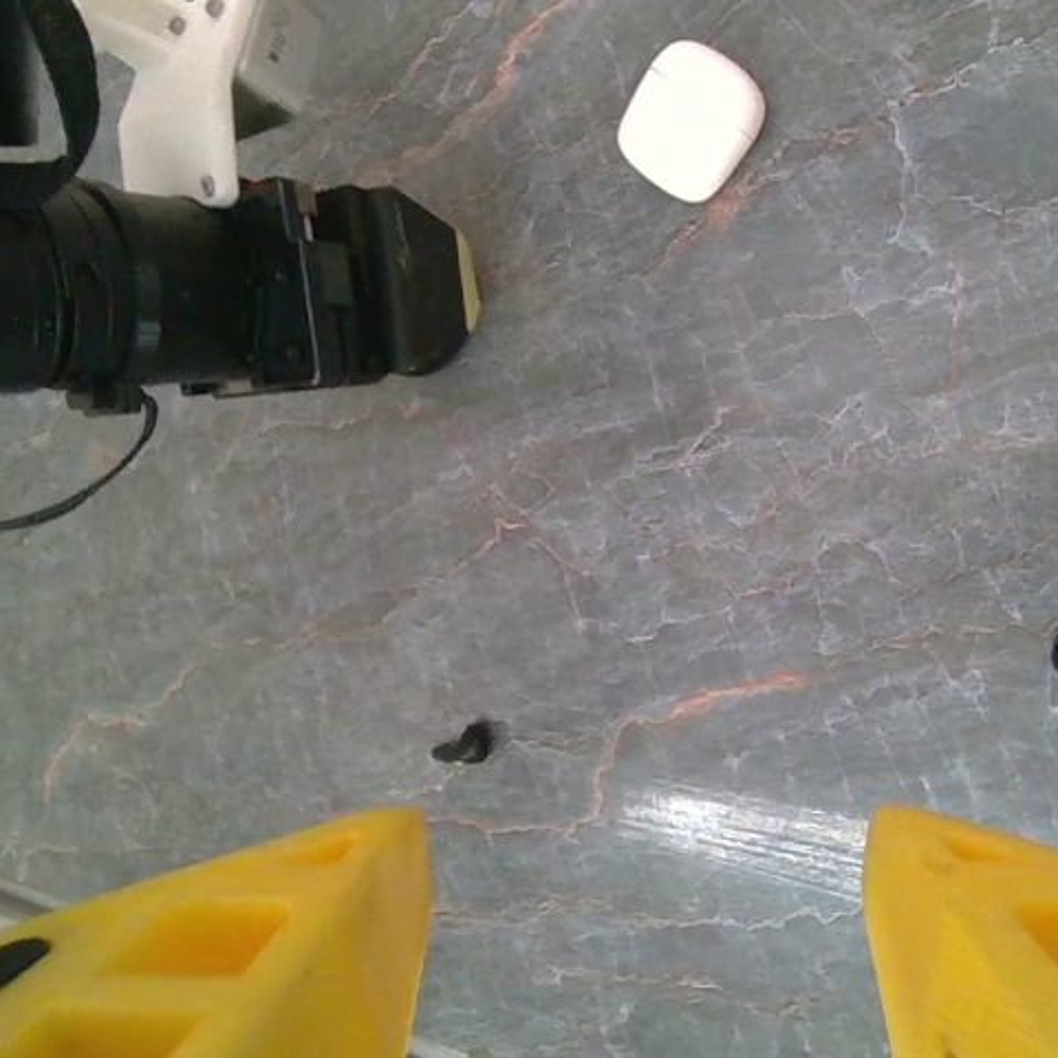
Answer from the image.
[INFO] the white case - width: 0.044m
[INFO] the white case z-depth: 0.286m
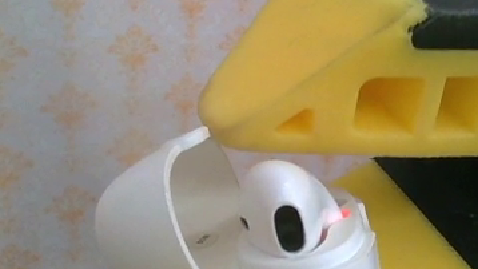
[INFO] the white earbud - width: 0.013m
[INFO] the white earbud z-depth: 0.066m
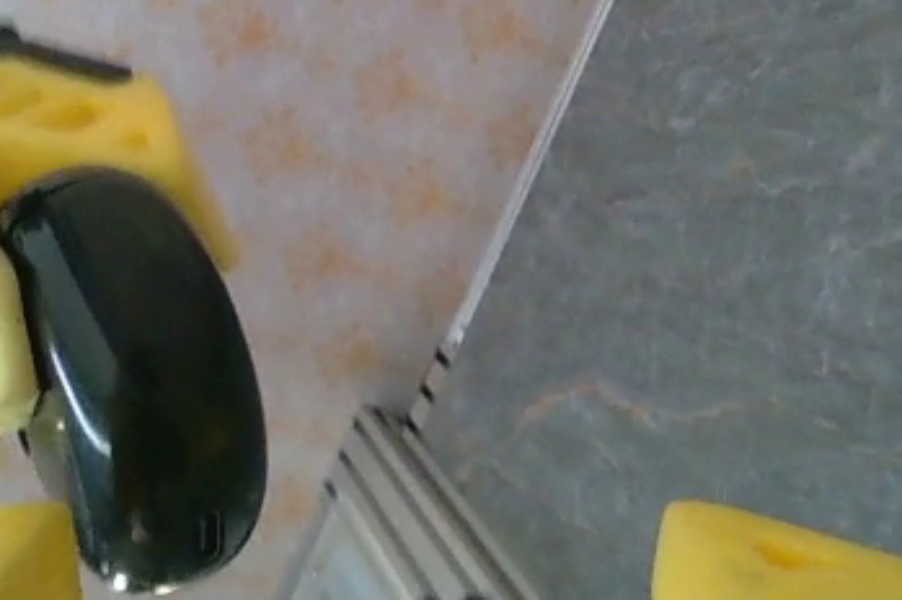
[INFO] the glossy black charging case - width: 0.021m
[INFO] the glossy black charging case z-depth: 0.099m
